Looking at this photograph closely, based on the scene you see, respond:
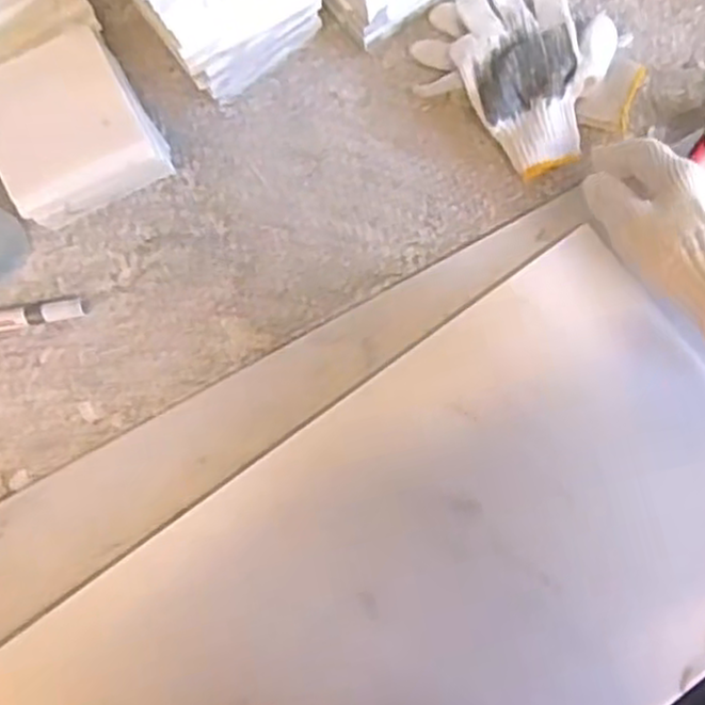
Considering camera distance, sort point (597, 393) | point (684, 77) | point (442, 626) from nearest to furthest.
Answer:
1. point (442, 626)
2. point (597, 393)
3. point (684, 77)

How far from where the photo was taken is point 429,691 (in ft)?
1.680

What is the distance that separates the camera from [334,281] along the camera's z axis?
2.019 ft

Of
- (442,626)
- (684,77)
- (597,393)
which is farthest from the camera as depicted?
(684,77)

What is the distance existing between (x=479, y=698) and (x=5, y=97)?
1.714 ft

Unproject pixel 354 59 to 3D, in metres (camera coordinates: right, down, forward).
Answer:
(0.006, -0.237, 0.665)

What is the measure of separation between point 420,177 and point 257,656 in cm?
38.1

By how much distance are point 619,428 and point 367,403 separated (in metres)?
0.192

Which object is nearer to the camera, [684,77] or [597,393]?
[597,393]

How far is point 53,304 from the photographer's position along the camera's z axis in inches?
24.88

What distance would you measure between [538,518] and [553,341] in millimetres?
132

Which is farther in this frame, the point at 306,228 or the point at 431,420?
the point at 306,228

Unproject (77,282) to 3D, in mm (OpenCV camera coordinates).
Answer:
(-208, -51, 644)

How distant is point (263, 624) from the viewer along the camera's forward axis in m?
0.545

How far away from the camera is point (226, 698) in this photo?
54.2 cm

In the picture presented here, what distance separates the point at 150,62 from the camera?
687 millimetres

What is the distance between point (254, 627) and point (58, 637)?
136 millimetres

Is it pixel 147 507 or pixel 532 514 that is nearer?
pixel 532 514

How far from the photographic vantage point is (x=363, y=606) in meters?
0.529

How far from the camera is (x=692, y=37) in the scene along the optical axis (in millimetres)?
639

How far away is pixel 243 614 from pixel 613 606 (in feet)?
0.857

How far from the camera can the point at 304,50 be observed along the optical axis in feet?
2.200

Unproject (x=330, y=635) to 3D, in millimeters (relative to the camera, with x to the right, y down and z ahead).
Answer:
(-13, 196, 531)
